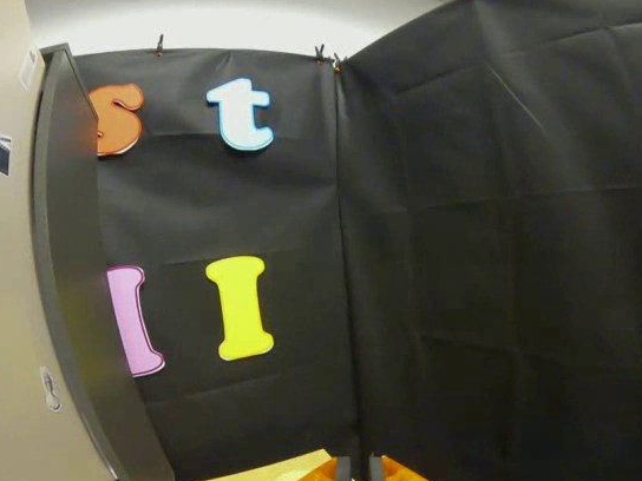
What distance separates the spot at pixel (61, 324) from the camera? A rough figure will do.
~30 centimeters.
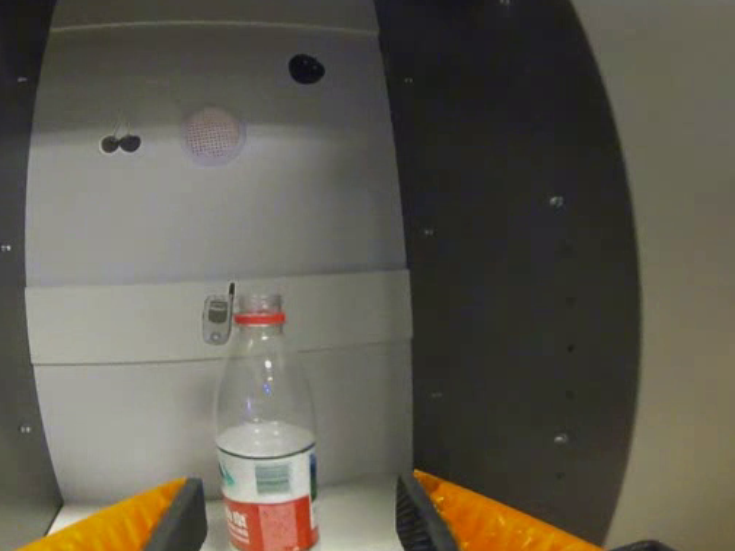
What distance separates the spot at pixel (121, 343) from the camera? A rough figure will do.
~36 centimeters.
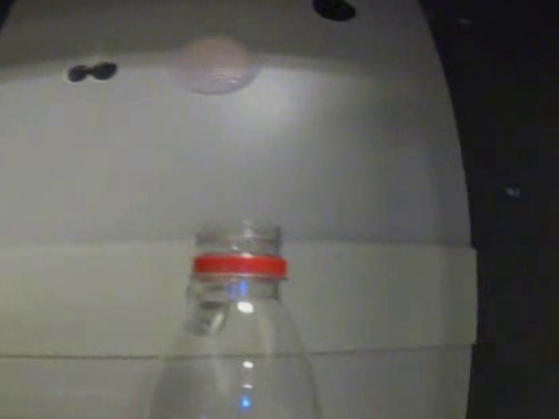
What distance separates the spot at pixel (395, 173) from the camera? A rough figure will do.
~30 centimeters.
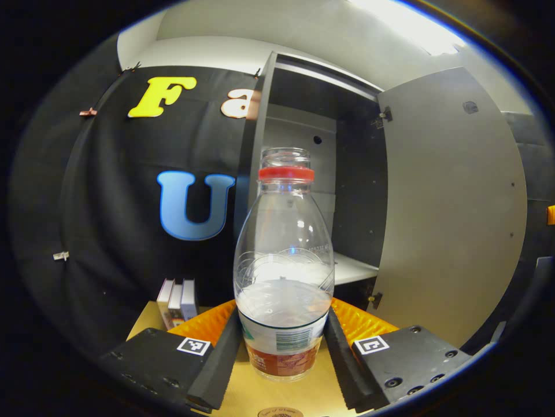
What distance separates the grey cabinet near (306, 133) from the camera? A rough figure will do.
~67 centimeters.
